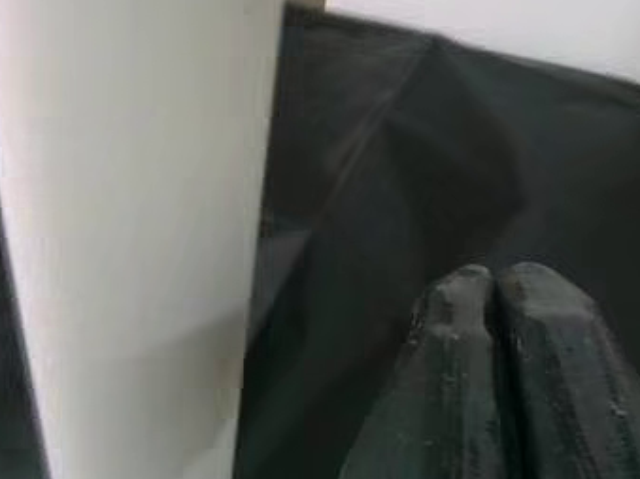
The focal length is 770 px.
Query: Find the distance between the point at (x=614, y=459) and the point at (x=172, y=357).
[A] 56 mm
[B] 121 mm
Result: A
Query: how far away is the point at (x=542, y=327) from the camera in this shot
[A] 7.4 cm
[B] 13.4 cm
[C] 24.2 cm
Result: A
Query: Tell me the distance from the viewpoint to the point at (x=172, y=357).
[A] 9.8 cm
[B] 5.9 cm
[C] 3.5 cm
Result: A
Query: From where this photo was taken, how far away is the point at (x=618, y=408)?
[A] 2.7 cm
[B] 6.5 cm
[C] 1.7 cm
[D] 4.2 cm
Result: B
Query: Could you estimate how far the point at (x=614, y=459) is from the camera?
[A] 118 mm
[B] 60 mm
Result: B
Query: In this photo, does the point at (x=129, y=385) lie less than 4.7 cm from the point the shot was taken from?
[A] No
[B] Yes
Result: A
